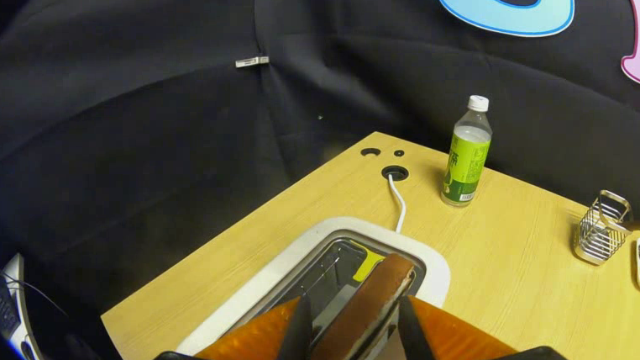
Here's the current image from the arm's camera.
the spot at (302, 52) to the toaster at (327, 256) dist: 0.706 m.
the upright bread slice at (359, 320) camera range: 0.117 m.
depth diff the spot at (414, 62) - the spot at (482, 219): 0.157 m.
